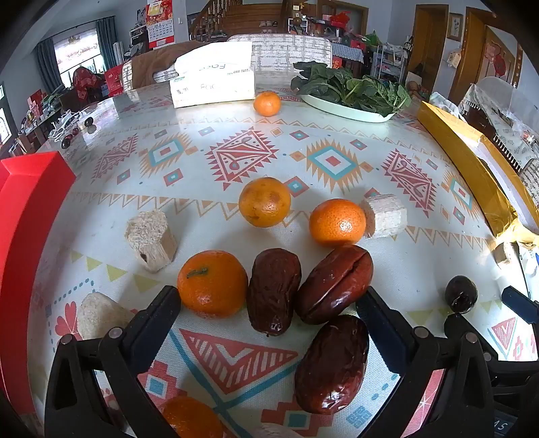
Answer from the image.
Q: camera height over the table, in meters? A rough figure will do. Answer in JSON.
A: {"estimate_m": 0.12}
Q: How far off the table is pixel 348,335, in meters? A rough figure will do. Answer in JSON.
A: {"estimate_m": 0.02}
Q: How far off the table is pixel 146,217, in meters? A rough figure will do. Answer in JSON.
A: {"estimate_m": 0.02}
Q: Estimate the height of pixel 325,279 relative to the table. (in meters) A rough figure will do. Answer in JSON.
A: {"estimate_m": 0.03}
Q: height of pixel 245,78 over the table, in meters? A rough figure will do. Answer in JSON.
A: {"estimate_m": 0.04}
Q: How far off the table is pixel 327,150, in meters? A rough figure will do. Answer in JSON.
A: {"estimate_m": 0.00}
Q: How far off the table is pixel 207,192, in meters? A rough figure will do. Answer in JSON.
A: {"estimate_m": 0.00}
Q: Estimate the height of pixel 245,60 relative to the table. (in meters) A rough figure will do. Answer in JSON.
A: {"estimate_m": 0.07}
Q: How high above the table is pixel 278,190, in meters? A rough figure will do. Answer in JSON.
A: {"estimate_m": 0.03}
